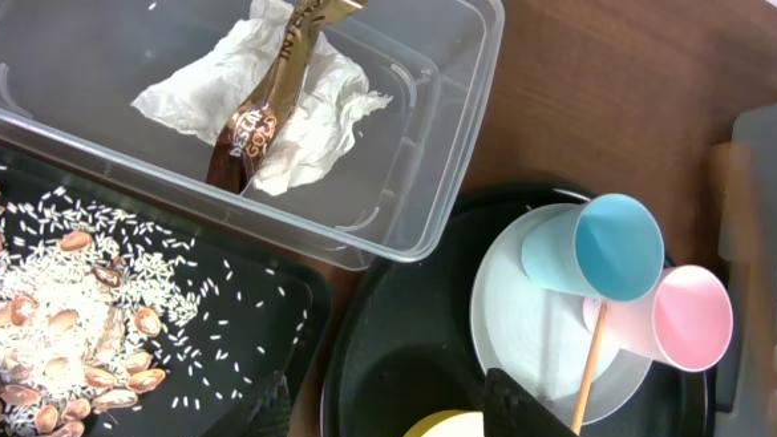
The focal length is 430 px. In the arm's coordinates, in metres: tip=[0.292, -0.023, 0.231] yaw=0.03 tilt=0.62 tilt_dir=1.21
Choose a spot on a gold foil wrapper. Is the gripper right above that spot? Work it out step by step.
Gold foil wrapper: at (263, 98)
Going straight down, the gripper lands at: (304, 318)
Offset right in the picture ≈ -0.035 m
Offset up in the picture ≈ 0.146 m
Picture right, in the arm's axes = (cos(yaw), sin(yaw)) = (cos(0.03), sin(0.03)) = (1.000, 0.030)
Picture up, in the arm's axes = (-sin(yaw), cos(yaw)) = (-0.030, 1.000)
Move = offset right * picture right + offset up * picture up = -0.035 * (1.000, 0.030) + 0.146 * (-0.030, 1.000) = (-0.039, 0.145) m
Goal = tip + move = (0.292, -0.023) + (-0.039, 0.145) = (0.253, 0.122) m
Distance to move = sqrt((-0.039)^2 + 0.145^2) = 0.150 m
Lined up (within 0.02 m)? 0.150 >= 0.02, so no
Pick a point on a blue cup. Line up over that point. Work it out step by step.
Blue cup: at (616, 246)
Going straight down, the gripper lands at: (304, 318)
Offset right in the picture ≈ 0.226 m
Offset up in the picture ≈ 0.056 m
Picture right, in the arm's axes = (cos(yaw), sin(yaw)) = (cos(0.03), sin(0.03)) = (1.000, 0.030)
Picture up, in the arm's axes = (-sin(yaw), cos(yaw)) = (-0.030, 1.000)
Move = offset right * picture right + offset up * picture up = 0.226 * (1.000, 0.030) + 0.056 * (-0.030, 1.000) = (0.224, 0.063) m
Goal = tip + move = (0.292, -0.023) + (0.224, 0.063) = (0.516, 0.040) m
Distance to move = sqrt(0.224^2 + 0.063^2) = 0.233 m
Already lined up (within 0.02 m)? 0.233 >= 0.02, so no
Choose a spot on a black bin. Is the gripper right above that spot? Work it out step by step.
Black bin: at (230, 347)
Going straight down, the gripper lands at: (304, 318)
Offset right in the picture ≈ -0.053 m
Offset up in the picture ≈ -0.020 m
Picture right, in the arm's axes = (cos(yaw), sin(yaw)) = (cos(0.03), sin(0.03)) = (1.000, 0.030)
Picture up, in the arm's axes = (-sin(yaw), cos(yaw)) = (-0.030, 1.000)
Move = offset right * picture right + offset up * picture up = -0.053 * (1.000, 0.030) + (-0.020) * (-0.030, 1.000) = (-0.052, -0.022) m
Goal = tip + move = (0.292, -0.023) + (-0.052, -0.022) = (0.240, -0.045) m
Distance to move = sqrt((-0.052)^2 + (-0.022)^2) = 0.056 m
Lined up (within 0.02 m)? 0.056 >= 0.02, so no
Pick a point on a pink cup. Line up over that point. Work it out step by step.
Pink cup: at (693, 316)
Going straight down, the gripper lands at: (304, 318)
Offset right in the picture ≈ 0.280 m
Offset up in the picture ≈ 0.004 m
Picture right, in the arm's axes = (cos(yaw), sin(yaw)) = (cos(0.03), sin(0.03)) = (1.000, 0.030)
Picture up, in the arm's axes = (-sin(yaw), cos(yaw)) = (-0.030, 1.000)
Move = offset right * picture right + offset up * picture up = 0.280 * (1.000, 0.030) + 0.004 * (-0.030, 1.000) = (0.280, 0.012) m
Goal = tip + move = (0.292, -0.023) + (0.280, 0.012) = (0.572, -0.011) m
Distance to move = sqrt(0.280^2 + 0.012^2) = 0.280 m
Already lined up (within 0.02 m)? 0.280 >= 0.02, so no
